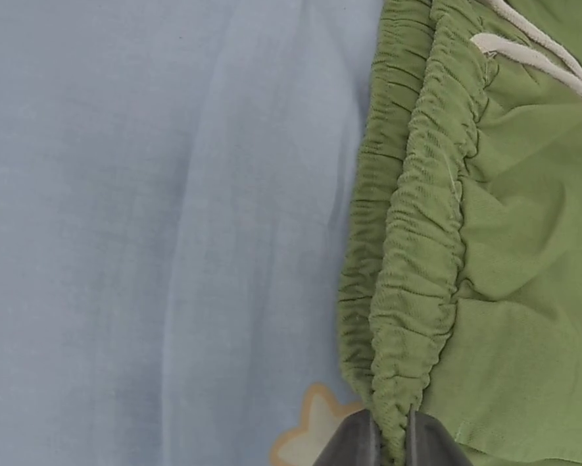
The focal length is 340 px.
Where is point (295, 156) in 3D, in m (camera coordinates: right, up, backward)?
(0.001, 0.022, -0.101)

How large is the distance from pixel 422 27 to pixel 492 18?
0.047 m

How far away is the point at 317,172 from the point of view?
0.335 ft

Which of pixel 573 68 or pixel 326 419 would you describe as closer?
pixel 326 419

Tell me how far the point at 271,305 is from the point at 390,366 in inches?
1.38

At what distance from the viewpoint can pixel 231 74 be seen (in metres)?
0.098

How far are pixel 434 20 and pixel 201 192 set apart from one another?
104mm

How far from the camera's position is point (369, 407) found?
8.2 cm

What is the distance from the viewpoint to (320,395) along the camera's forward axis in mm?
92

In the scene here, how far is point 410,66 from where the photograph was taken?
0.108 metres

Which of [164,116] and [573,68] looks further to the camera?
[573,68]

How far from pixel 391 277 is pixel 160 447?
0.243 feet

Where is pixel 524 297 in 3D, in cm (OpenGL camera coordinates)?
(7.8, -2.3, -9.7)

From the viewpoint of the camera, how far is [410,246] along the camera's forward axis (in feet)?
0.294

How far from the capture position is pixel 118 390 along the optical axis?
77 mm

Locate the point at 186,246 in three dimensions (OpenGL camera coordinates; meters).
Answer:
(-0.026, -0.003, -0.087)

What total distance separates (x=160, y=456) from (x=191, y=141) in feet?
0.261

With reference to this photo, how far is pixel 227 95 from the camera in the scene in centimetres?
9.6

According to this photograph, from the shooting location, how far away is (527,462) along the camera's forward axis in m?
0.101

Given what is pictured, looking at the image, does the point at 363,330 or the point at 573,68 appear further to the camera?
the point at 573,68

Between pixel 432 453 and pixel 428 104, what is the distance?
10.0 centimetres
